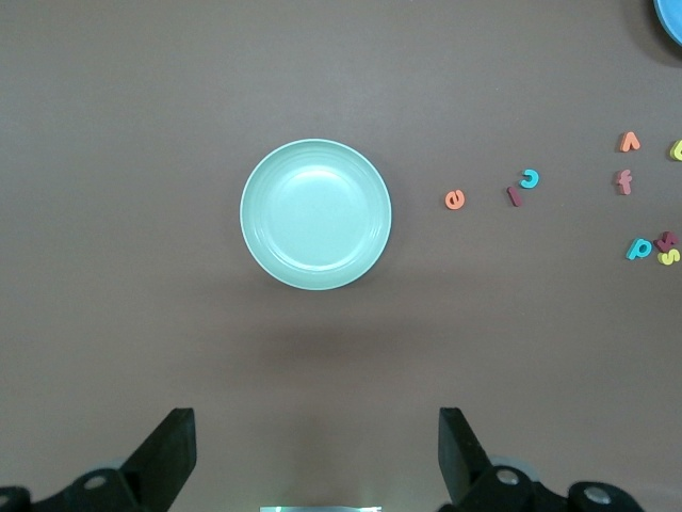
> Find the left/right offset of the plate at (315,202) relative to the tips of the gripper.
2.8 centimeters to the left
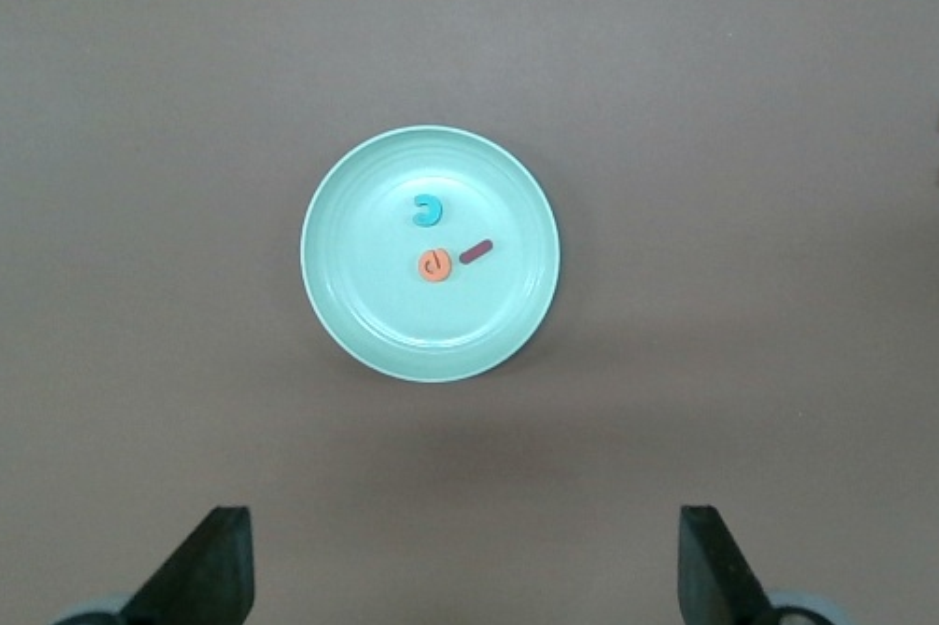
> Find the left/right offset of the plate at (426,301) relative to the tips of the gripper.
5.9 centimeters to the left
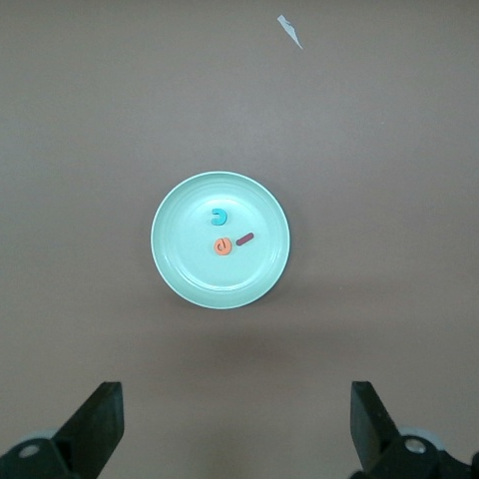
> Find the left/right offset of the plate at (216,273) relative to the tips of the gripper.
5.9 centimeters to the left
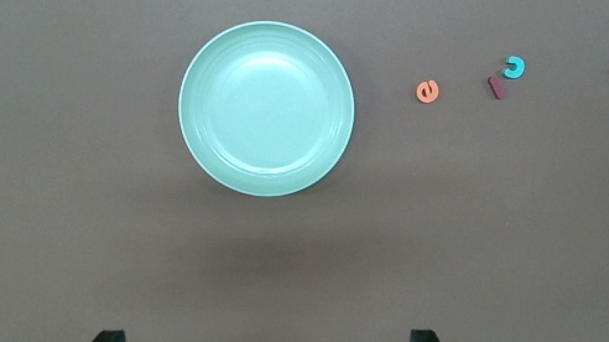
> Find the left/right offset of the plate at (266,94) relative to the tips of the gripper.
2.9 centimeters to the left
